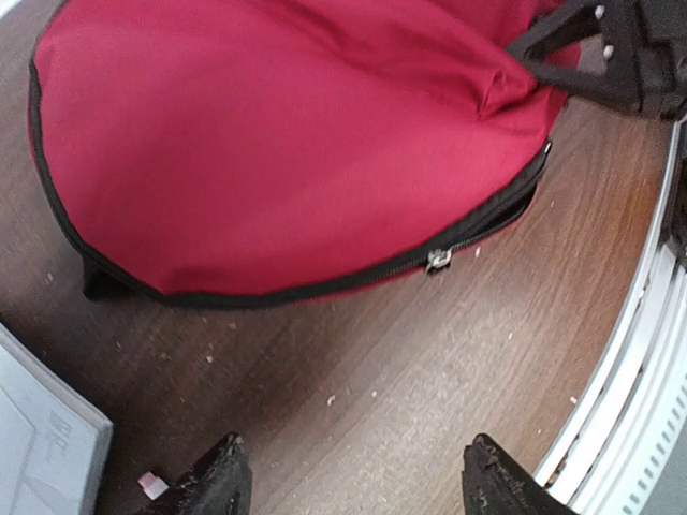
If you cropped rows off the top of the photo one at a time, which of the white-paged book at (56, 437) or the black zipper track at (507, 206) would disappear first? The black zipper track
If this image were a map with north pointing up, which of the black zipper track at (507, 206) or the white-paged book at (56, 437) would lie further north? The black zipper track
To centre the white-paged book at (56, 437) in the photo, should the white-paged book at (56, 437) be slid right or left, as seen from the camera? Right
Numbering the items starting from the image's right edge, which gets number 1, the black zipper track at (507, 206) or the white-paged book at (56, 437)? The black zipper track
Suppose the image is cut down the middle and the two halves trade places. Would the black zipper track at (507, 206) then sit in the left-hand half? Yes
